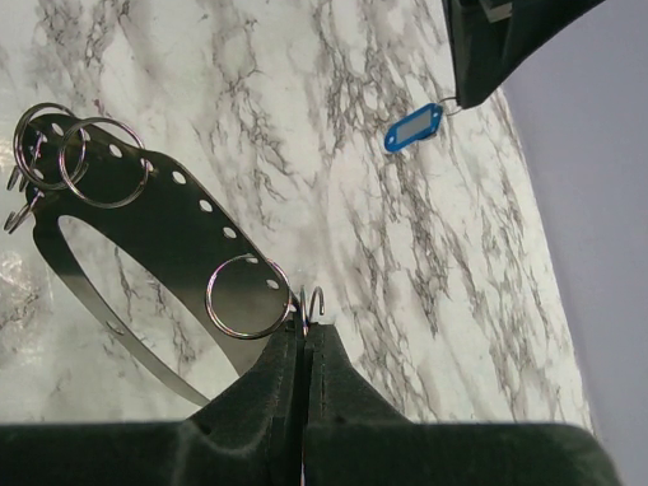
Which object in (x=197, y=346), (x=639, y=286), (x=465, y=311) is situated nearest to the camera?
(x=197, y=346)

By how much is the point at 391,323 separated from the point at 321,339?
1.123 feet

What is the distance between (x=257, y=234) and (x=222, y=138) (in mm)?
80

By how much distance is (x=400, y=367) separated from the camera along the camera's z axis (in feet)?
1.466

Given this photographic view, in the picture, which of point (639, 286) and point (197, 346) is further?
point (639, 286)

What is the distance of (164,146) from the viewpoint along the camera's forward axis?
0.355 metres

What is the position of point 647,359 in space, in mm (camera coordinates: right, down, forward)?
(434, 156, 648)

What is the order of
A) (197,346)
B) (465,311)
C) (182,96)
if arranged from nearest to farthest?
(197,346) < (182,96) < (465,311)

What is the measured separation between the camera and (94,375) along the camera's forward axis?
10.98 inches

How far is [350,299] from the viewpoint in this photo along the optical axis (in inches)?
16.96

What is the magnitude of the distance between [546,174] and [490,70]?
21.64 inches

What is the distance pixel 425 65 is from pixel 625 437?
0.572 meters

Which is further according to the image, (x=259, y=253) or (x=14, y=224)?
(x=14, y=224)

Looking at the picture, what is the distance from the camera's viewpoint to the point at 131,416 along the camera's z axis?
0.935 feet

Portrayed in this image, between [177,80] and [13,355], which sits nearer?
[13,355]

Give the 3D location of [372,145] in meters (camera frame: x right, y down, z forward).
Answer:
(0.050, -0.099, 0.516)

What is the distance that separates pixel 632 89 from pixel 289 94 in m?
0.505

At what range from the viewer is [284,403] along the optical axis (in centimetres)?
8.4

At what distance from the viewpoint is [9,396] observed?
0.819 ft

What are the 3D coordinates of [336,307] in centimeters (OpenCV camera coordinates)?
(1.1, 5.4, 41.7)

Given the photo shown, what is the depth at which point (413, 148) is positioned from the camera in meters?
0.567

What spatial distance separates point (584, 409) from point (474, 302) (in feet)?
0.908

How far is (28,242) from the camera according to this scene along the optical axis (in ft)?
0.912
